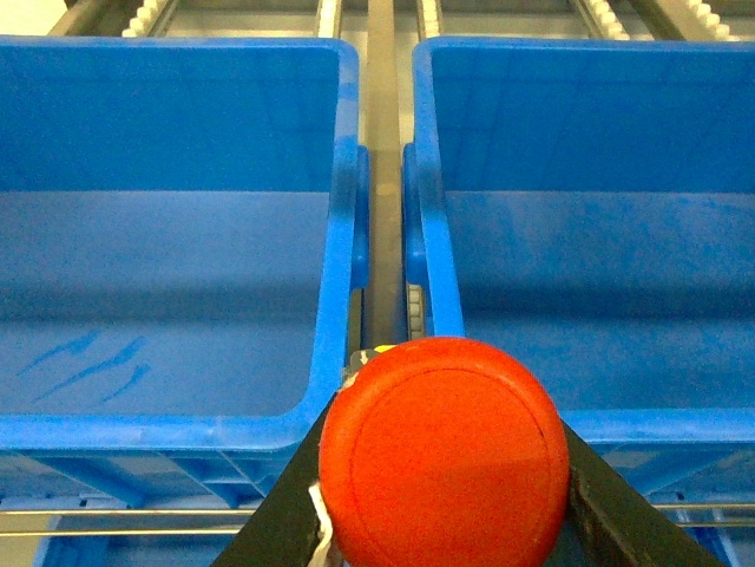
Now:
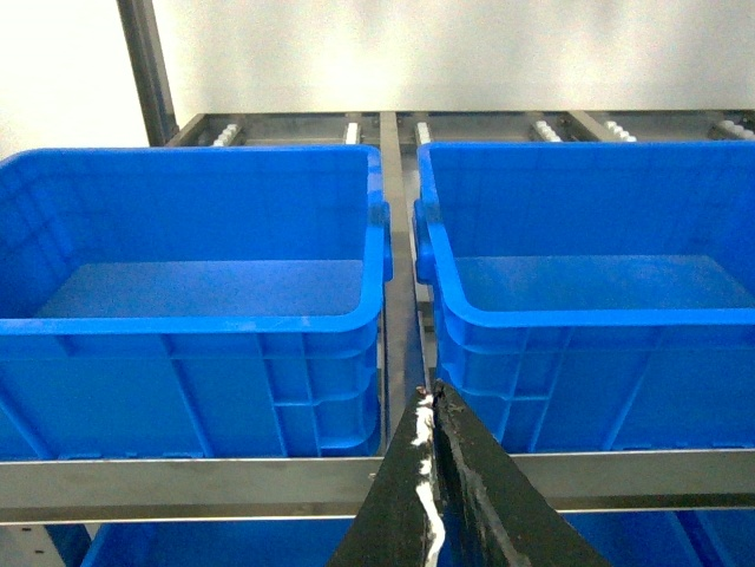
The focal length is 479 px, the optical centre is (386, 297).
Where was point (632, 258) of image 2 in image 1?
[685, 196]
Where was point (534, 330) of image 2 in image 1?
hidden
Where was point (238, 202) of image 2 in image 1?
[164, 119]
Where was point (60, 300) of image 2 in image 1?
out of view
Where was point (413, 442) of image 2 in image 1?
on the gripper
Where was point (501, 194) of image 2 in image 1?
[528, 114]
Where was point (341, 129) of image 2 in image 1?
out of view
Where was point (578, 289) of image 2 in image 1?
[612, 244]
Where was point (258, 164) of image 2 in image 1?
[183, 67]
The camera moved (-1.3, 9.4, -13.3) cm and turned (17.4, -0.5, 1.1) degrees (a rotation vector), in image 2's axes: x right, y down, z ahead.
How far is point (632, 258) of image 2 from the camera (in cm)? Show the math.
In image 1: (685, 196)
Lens distortion: small
With the camera's turn undone = (685, 196) rotated by (-17.4, 0.5, -1.1) degrees = (685, 337)
Parallax in y = 337 - 258 = 79 px
Pixels from centre = 337 - 297 = 40 px
Depth = (focal length × move down - pixels from centre × move ahead) / parallax = (479 × 9.4 - 40 × (-13.3)) / 79 = (4502.6 - (-532)) / 79 = 5034.6 / 79 = 63.7 cm
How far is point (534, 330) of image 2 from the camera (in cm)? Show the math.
In image 1: hidden, so can't triangulate
Depth ≈ 30.7 cm
